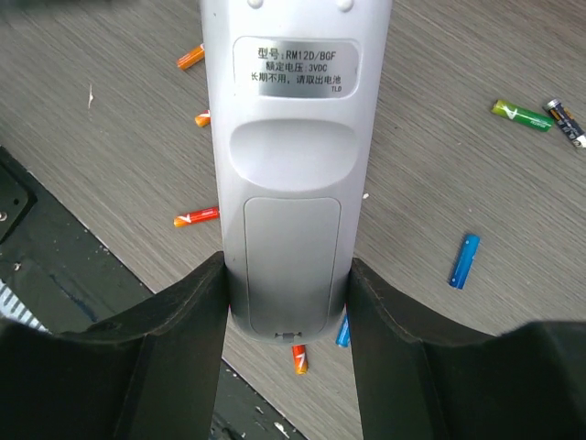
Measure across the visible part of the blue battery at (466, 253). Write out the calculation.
Physical span ≈ 4.2 cm
Opposite edges: (455, 287), (473, 235)
Apparent span = sqrt((473 - 455)^2 + (287 - 235)^2) = 55 px
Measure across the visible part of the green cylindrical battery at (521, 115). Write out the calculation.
Physical span ≈ 4.2 cm
Opposite edges: (494, 105), (550, 126)
Apparent span = sqrt((550 - 494)^2 + (126 - 105)^2) = 60 px
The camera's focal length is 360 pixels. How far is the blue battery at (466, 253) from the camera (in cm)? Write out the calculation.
Distance = focal length * physical span / apparent span = 360 * 4.2 / 55 = 27.5 cm
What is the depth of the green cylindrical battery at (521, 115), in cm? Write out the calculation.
Distance = focal length * physical span / apparent span = 360 * 4.2 / 60 = 25.2 cm
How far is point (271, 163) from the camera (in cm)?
9.3
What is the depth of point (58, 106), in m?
0.35
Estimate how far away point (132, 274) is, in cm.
33.4
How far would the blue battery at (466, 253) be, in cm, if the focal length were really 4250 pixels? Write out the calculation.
Distance = focal length * physical span / apparent span = 4250 * 4.2 / 55 = 324.5 cm
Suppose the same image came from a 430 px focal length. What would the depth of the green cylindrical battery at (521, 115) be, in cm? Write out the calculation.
Distance = focal length * physical span / apparent span = 430 * 4.2 / 60 = 30.1 cm
